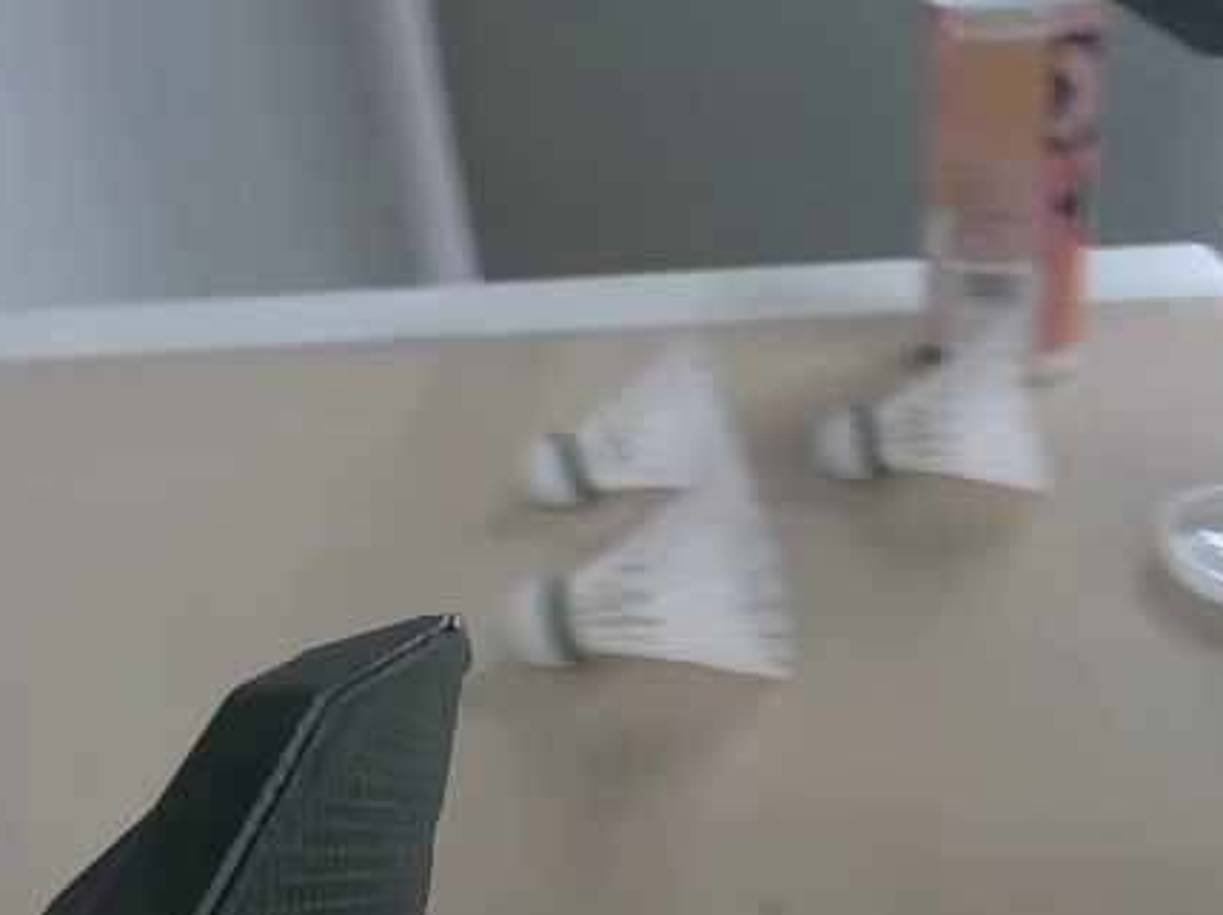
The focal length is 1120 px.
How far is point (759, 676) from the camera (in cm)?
32.4
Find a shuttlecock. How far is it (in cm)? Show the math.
Pixel: (659, 437)
Endpoints: (523, 461), (723, 403)
Size in the image = sqrt((723 - 523)^2 + (461 - 403)^2) = 208 px
Physical size: about 7.5 cm
Distance = focal length * physical size / size in the image = 1120 * 7.5 / 208 = 40.4 cm
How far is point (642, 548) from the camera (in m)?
0.315
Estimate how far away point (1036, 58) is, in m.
0.424
